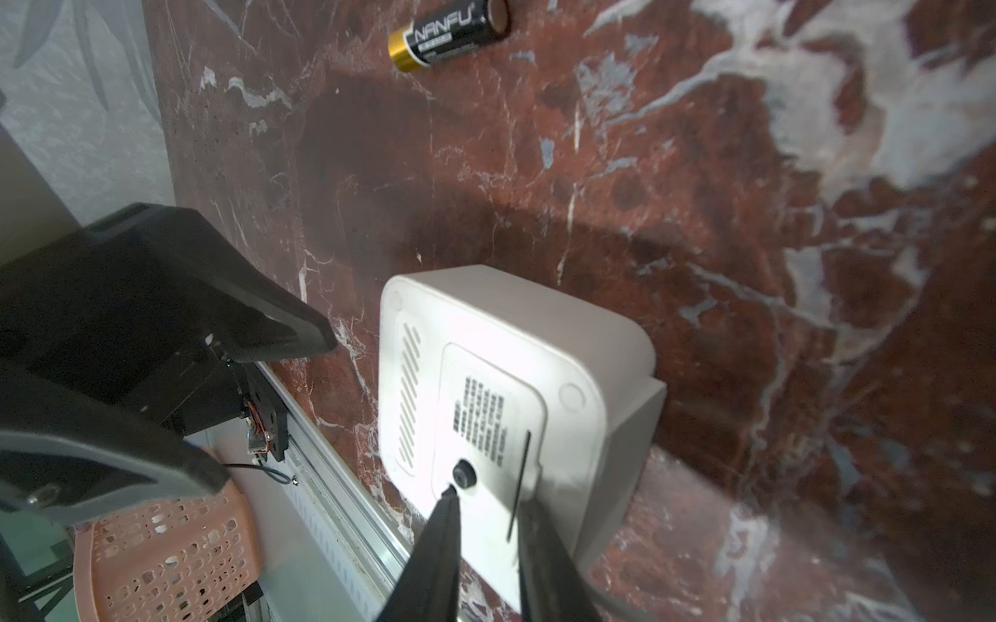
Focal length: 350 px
Prompt: When swapping the battery near 468,24 and the marble near 721,165, which object travels toward the left of the frame: the marble near 721,165 or the battery near 468,24?
A. the battery B. the marble
Response: B.

Prompt: In a left-right mirrored copy of the photo, which side of the battery near 468,24 is the marble near 721,165 on, right or left?
A. right B. left
Response: B.

